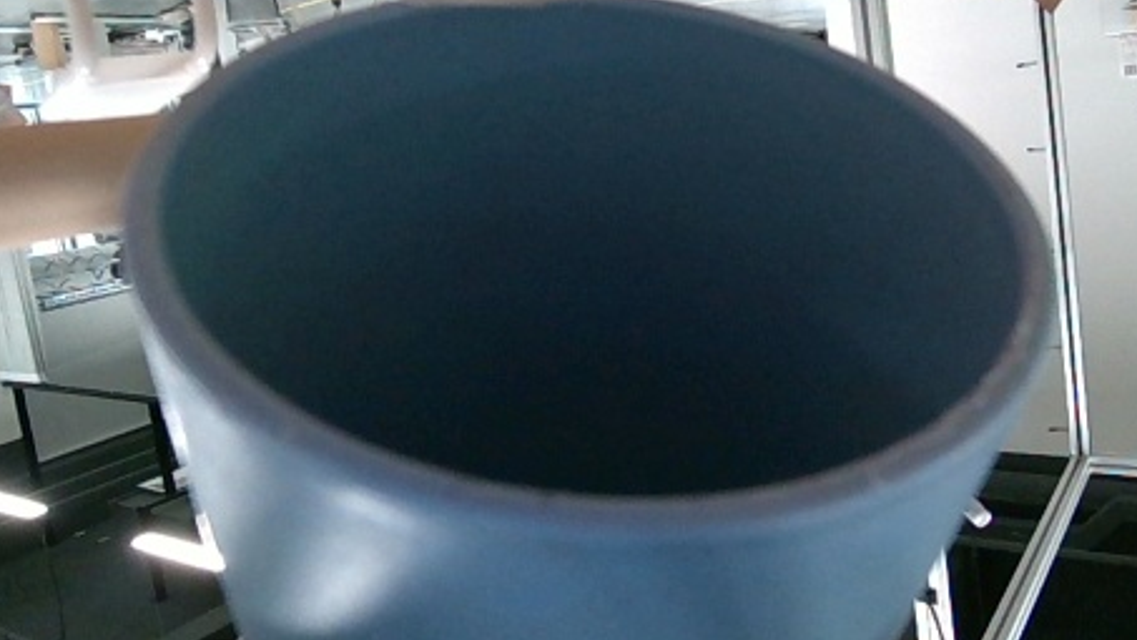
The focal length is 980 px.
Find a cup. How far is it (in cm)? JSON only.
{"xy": [596, 335], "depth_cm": 12.7}
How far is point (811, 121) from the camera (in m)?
0.106
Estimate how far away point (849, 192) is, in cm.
10.6
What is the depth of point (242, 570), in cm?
7.5
